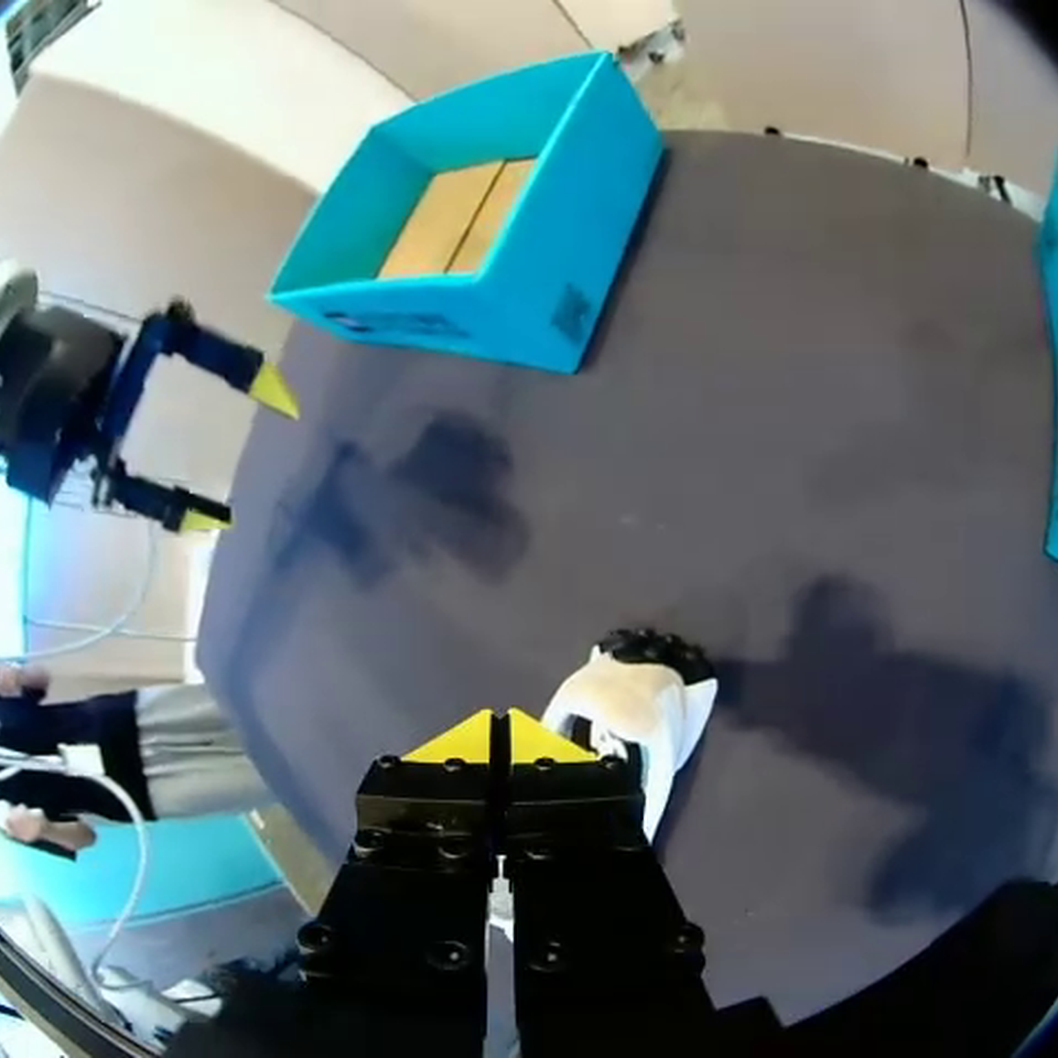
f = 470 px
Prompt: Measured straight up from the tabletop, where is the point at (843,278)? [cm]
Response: 0.0 cm.

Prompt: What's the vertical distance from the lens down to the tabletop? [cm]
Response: 32.3 cm.

